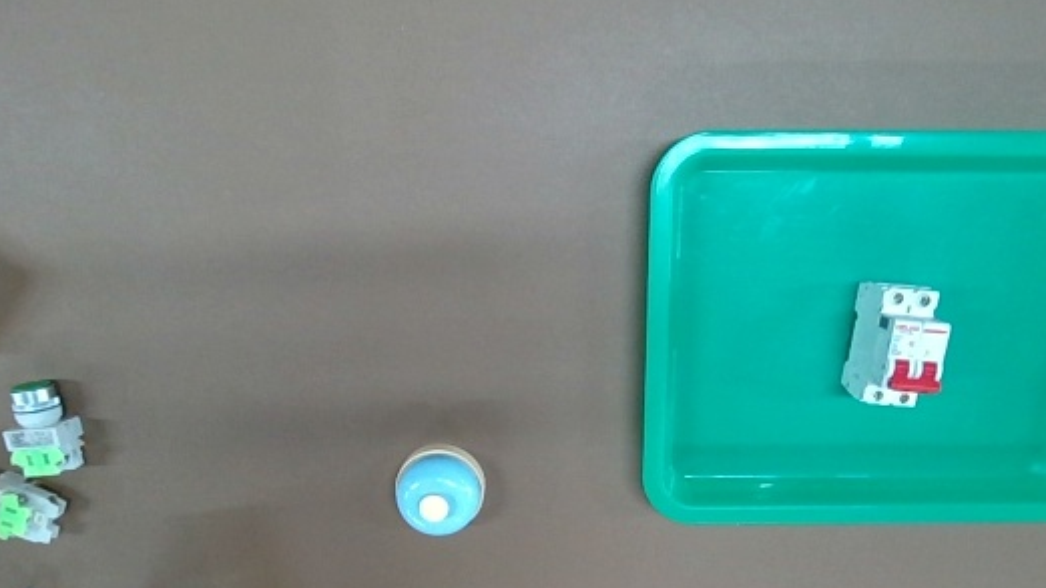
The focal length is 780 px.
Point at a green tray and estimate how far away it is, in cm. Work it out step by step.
Pixel: (717, 326)
Opposite edges: (909, 131), (909, 522)
Size in pixels = 522 - 131 = 391 px
Physical size ≈ 26.6 cm
Distance from the camera = focal length · physical size / size in pixels = 780 · 26.6 / 391 = 53.1 cm
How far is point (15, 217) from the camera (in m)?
0.515
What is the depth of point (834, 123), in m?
0.502
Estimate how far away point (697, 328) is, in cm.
54.0
